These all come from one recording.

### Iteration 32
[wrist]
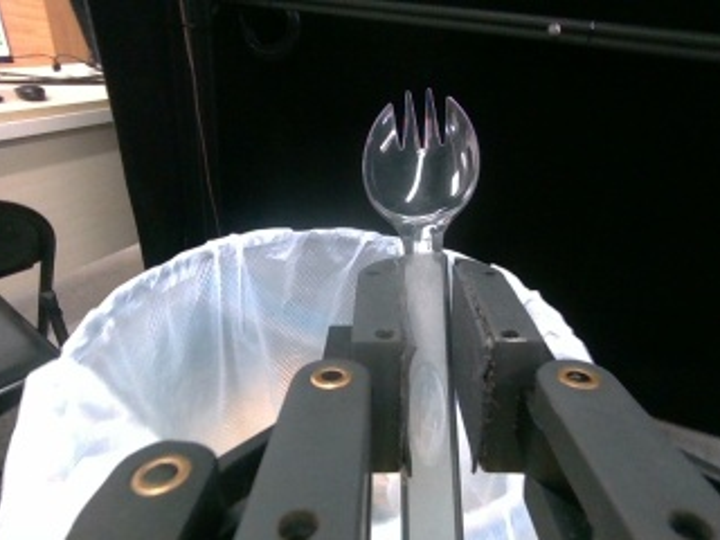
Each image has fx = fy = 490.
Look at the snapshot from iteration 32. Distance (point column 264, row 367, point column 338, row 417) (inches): 12.1

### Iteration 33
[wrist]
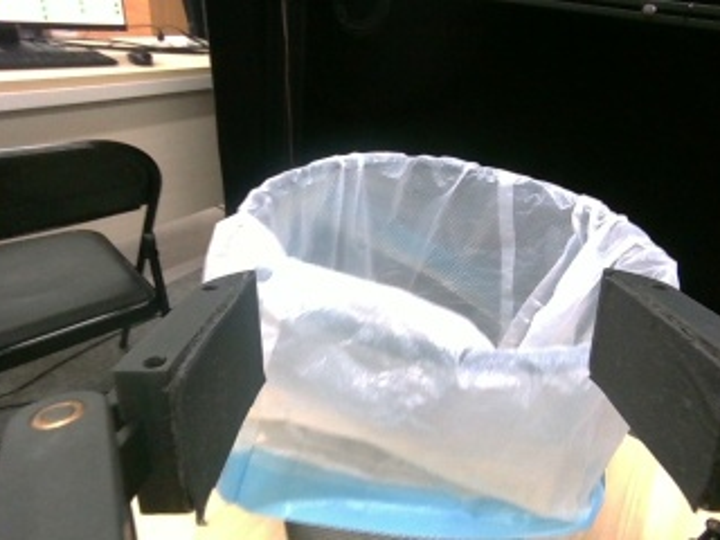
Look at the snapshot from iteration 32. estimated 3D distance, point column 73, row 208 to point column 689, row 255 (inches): 66.3
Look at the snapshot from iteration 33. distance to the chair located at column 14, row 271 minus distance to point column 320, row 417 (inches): 33.9
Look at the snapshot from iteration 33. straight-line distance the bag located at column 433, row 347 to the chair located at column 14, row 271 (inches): 45.5
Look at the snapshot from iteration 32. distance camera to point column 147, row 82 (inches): 48.3
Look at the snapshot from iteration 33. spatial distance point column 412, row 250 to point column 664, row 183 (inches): 39.4
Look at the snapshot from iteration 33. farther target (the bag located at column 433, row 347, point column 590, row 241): point column 590, row 241
